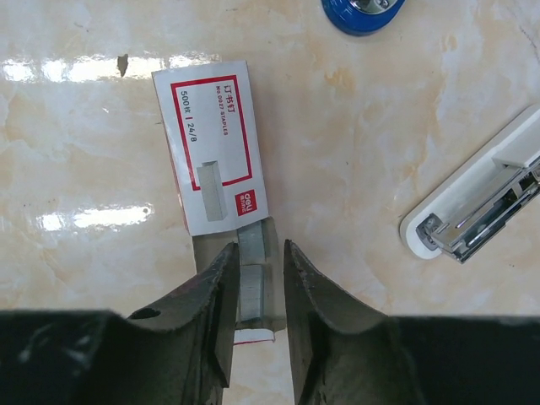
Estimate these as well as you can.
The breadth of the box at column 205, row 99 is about 3.6 centimeters.
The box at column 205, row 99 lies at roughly 12.8 centimeters from the camera.
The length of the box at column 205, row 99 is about 6.9 centimeters.
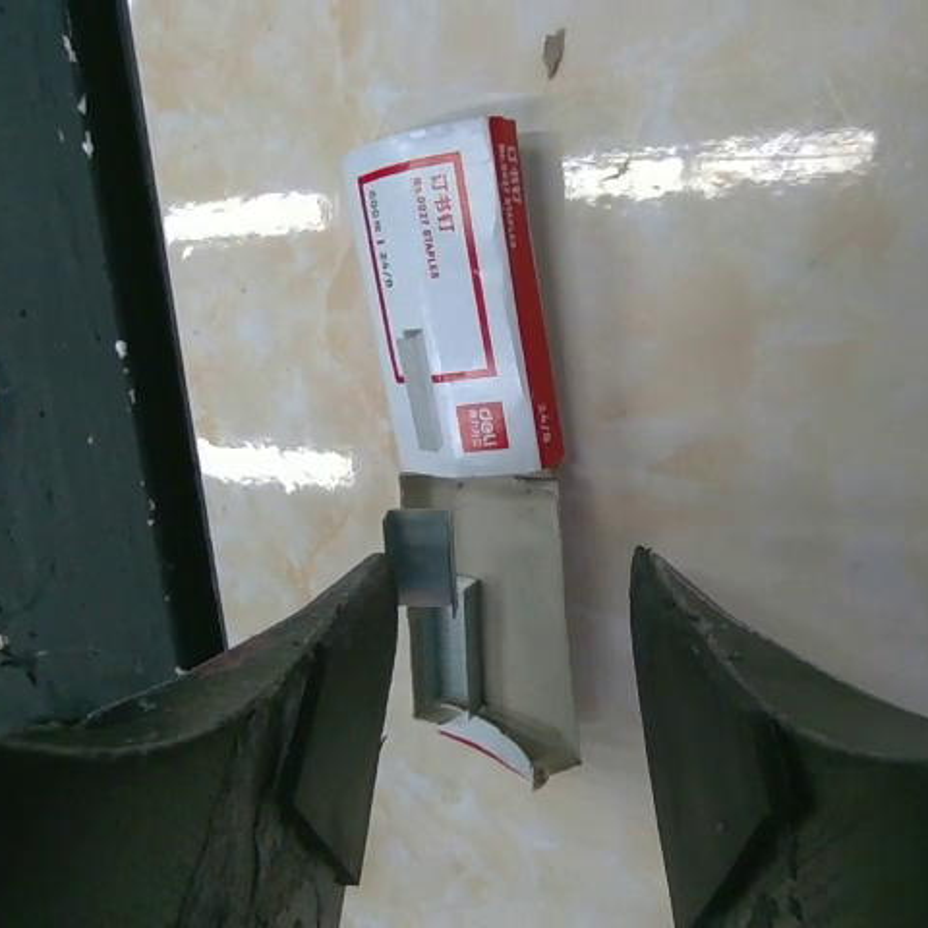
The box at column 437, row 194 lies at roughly 14.3 centimeters from the camera.
